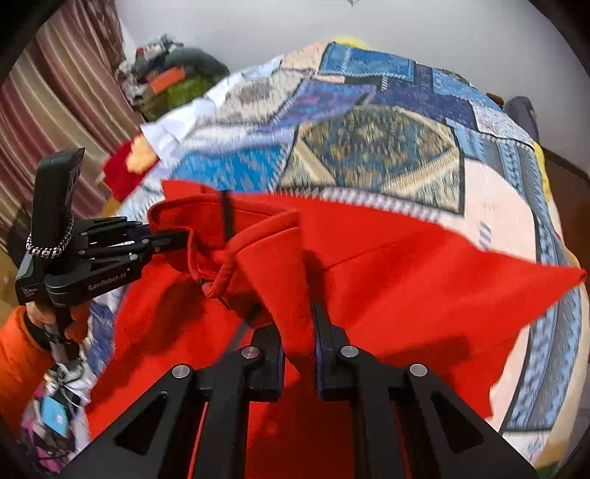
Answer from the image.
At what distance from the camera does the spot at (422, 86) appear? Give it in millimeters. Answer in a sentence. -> The z-distance from the camera to the spot at (422, 86) is 380 millimeters.
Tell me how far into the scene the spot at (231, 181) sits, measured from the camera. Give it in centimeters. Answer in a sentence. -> Relative to the camera, the spot at (231, 181) sits at a depth of 37.9 centimeters.
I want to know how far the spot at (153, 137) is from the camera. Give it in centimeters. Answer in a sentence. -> The spot at (153, 137) lies at roughly 51.1 centimeters from the camera.
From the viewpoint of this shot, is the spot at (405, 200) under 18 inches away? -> yes
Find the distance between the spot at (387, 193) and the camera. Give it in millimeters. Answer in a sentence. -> In camera coordinates, the spot at (387, 193) has a depth of 225 millimeters.
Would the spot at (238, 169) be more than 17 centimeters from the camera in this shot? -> yes
